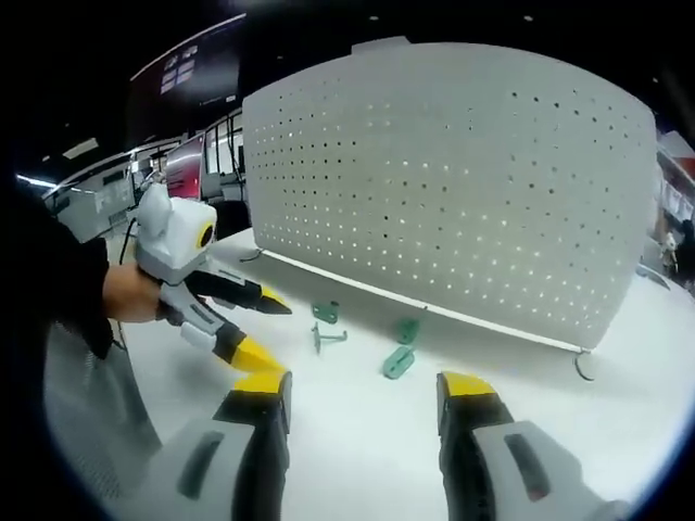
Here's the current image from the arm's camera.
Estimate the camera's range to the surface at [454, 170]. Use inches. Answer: 9.2in
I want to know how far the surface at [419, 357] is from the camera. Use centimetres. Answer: 25.3cm
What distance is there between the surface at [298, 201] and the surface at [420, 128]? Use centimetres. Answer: 24.3cm
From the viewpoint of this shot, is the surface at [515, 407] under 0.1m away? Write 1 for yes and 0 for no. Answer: 0
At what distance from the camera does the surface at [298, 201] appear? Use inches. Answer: 15.2in
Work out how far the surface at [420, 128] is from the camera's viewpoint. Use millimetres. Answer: 231mm
